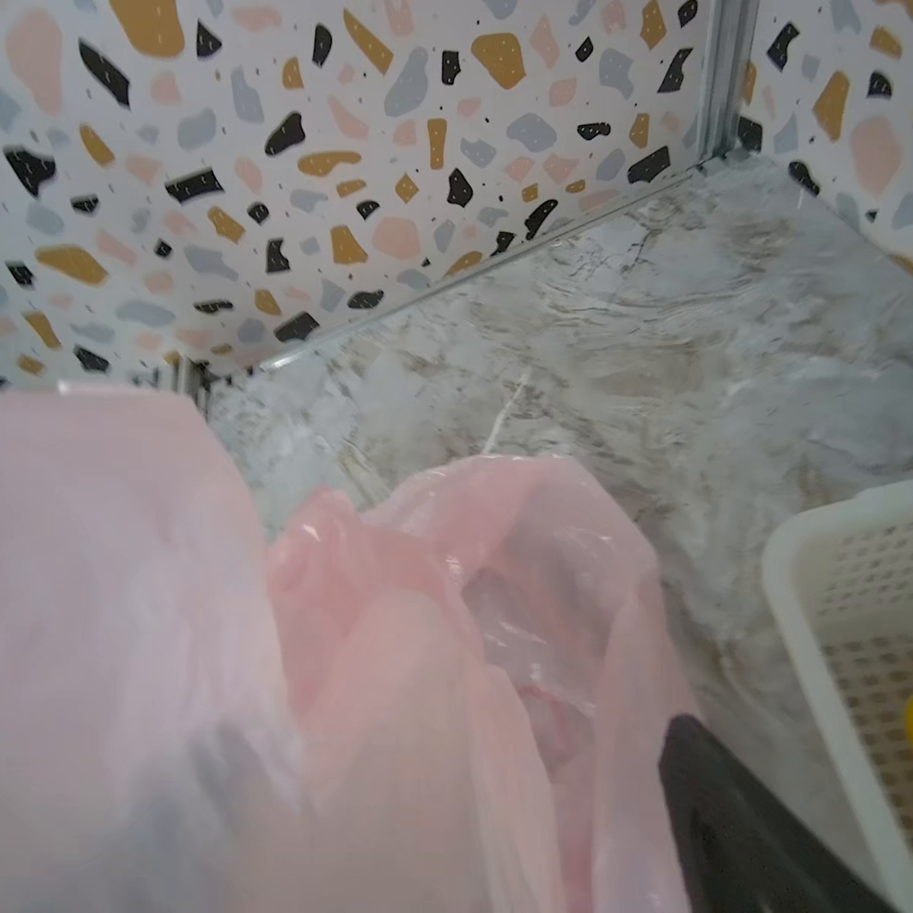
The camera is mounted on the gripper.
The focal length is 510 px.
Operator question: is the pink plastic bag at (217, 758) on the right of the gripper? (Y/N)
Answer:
N
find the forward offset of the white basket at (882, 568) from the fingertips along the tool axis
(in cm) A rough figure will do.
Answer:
Still 18 centimeters.
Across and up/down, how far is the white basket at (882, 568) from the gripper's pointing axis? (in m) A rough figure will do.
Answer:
The alignment correction needed for the white basket at (882, 568) in the gripper frame is 0.24 meters right and 0.10 meters down.
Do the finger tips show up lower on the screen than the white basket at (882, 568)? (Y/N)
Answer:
Y.
